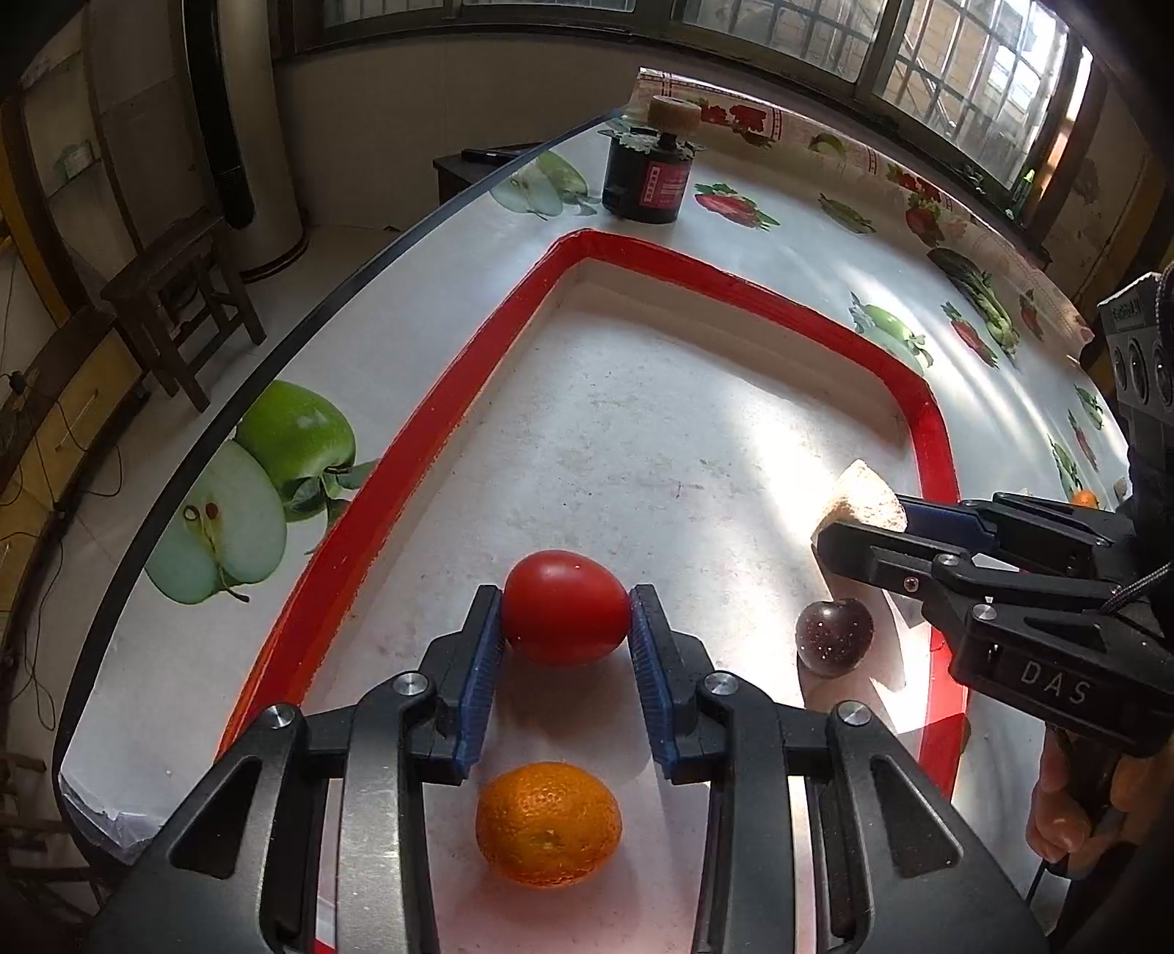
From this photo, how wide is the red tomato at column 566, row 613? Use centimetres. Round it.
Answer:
About 3 cm across.
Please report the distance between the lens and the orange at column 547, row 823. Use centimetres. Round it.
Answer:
Its depth is about 8 cm.
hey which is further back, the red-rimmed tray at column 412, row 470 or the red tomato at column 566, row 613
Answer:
The red-rimmed tray.
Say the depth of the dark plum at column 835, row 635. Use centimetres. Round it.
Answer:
11 cm or so.
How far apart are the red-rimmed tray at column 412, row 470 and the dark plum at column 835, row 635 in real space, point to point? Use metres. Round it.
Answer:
I'd say 0.14 m.
